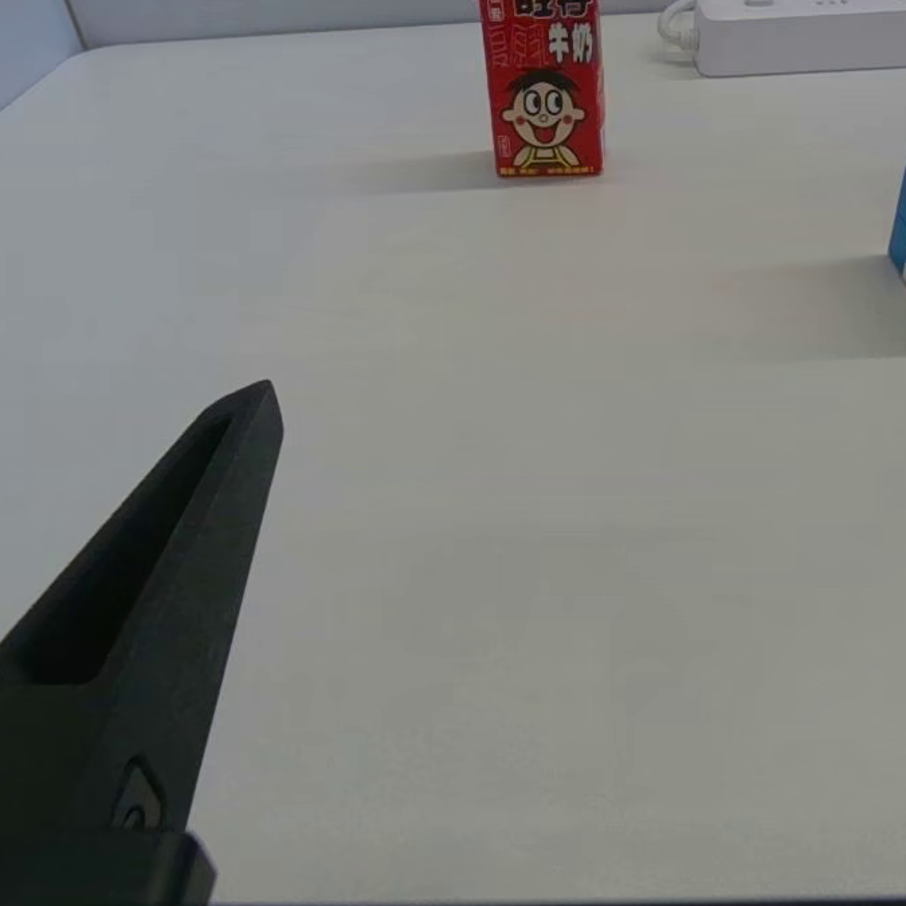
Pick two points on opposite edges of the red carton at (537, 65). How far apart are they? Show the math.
True size: about 4.9 cm
Edges: (485, 65), (601, 65)
Size in pixels = 601 - 485 = 116 px
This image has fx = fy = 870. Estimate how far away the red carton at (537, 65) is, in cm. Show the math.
Distance = focal length * true size / size in pixels = 870 * 4.9 / 116 = 36.8 cm
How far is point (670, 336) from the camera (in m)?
0.296
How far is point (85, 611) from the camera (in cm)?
8.2
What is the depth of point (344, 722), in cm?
19.1
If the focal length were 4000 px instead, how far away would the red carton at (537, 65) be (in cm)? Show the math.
Distance = focal length * true size / size in pixels = 4000 * 4.9 / 116 = 169.0 cm
